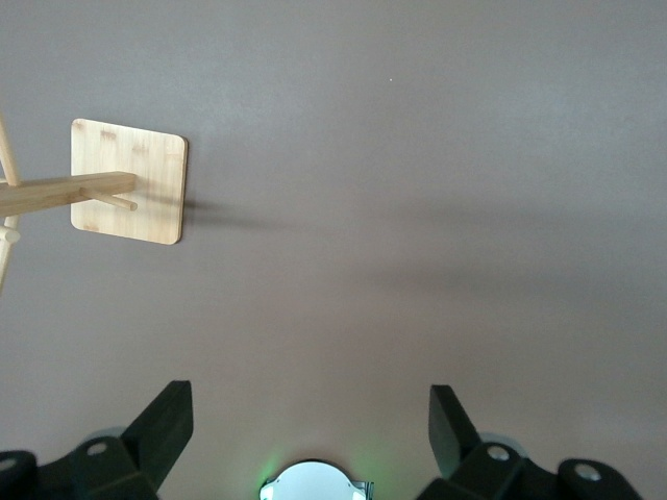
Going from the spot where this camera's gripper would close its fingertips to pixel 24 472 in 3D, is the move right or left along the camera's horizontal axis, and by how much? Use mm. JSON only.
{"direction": "left", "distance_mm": 66}

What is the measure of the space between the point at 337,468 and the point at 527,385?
1.177 feet

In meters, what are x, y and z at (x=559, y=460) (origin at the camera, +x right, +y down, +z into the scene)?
(0.391, 0.364, 0.704)

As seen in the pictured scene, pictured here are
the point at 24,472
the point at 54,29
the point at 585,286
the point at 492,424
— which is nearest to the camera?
the point at 24,472

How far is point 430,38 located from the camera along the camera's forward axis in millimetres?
540

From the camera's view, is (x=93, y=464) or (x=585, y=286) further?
(x=585, y=286)

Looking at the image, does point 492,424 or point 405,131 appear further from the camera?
point 492,424

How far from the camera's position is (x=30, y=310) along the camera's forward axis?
0.646 m

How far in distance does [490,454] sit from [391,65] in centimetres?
54.3

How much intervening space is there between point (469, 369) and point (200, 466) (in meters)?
0.503

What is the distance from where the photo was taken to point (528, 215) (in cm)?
59.8

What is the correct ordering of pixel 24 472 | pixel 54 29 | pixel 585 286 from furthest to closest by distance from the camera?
pixel 585 286
pixel 54 29
pixel 24 472

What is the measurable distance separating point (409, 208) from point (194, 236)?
32.6 cm

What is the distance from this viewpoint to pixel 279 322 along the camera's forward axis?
2.120 ft

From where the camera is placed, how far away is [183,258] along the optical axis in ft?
2.039

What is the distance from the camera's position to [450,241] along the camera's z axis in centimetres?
60.9

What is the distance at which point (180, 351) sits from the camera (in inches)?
26.02

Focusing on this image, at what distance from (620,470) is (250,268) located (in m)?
0.732

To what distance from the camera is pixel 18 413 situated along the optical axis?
2.274 feet

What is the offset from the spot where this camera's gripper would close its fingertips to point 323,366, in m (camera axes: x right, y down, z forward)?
(-0.011, 0.122, 0.500)

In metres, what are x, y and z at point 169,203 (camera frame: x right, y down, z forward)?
(-0.246, -0.075, 0.592)

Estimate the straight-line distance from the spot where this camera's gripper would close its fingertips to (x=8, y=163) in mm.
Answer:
378

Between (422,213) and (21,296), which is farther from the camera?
(21,296)

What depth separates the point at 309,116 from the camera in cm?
56.8

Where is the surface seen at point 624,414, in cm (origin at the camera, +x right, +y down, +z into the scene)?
(48.9, 27.1, 68.0)

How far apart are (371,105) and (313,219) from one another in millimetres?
181

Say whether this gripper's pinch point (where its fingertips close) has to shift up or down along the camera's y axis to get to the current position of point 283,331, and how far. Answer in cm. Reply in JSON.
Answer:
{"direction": "down", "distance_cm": 6.2}
